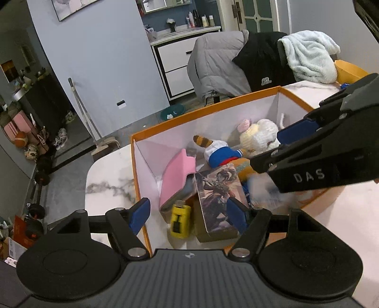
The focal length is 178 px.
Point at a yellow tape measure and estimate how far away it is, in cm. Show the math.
Location: (180, 220)
Opposite edges: (170, 219), (191, 220)
Size in the image = √((191 - 170)² + (220 - 219)²) = 21 px
Actual size ≈ 2.9 cm
Distance from the camera = focal length × actual size / size in the image = 178 × 2.9 / 21 = 24.6 cm
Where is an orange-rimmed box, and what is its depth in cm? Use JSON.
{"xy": [206, 111], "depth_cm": 29.1}
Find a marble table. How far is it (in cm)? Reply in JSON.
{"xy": [107, 177], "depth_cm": 39.2}
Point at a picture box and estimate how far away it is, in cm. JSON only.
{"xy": [216, 190], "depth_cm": 22.5}
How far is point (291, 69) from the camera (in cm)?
55.8
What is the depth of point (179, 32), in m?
1.625
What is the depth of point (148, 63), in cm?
149.2
